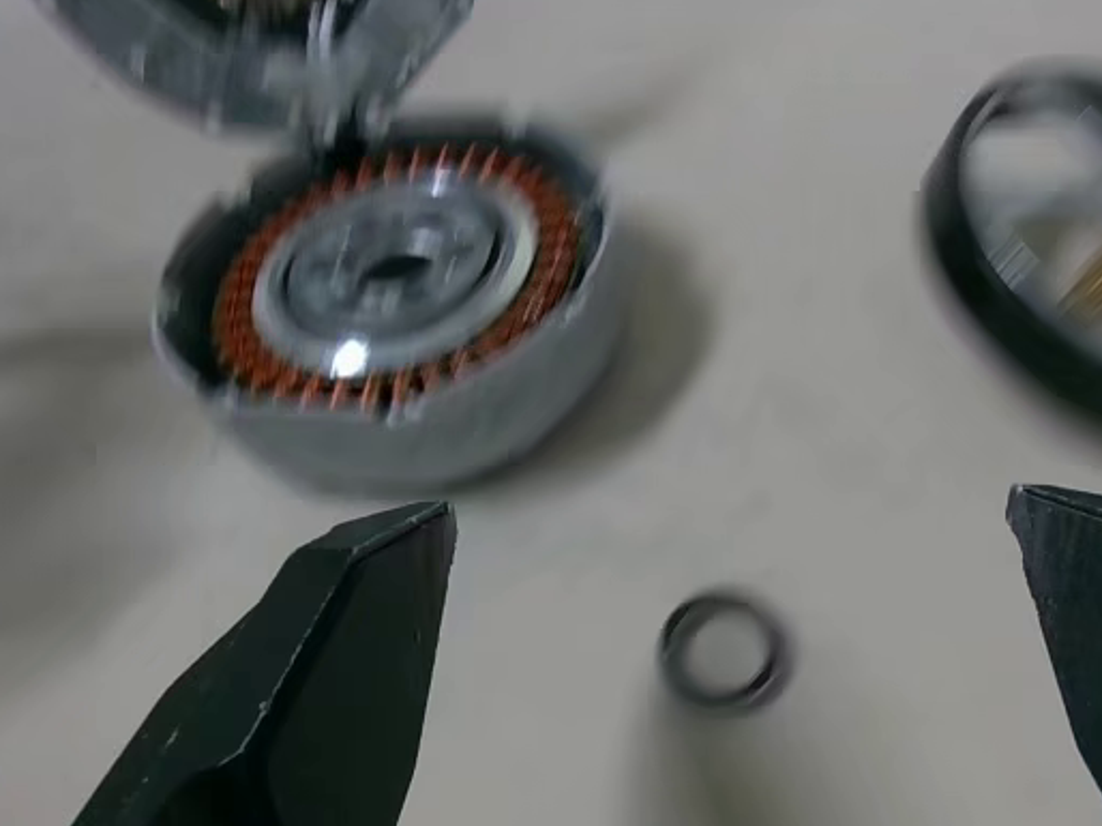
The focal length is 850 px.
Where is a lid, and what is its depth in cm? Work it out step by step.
Pixel: (251, 22)
Endpoints: (71, 27), (453, 27)
Apparent span = 453 - 71 = 382 px
Real span: about 7.5 cm
Depth = focal length * real span / apparent span = 850 * 7.5 / 382 = 16.7 cm
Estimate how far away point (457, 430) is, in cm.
15.1
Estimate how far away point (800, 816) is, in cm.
12.4
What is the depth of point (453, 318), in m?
0.16
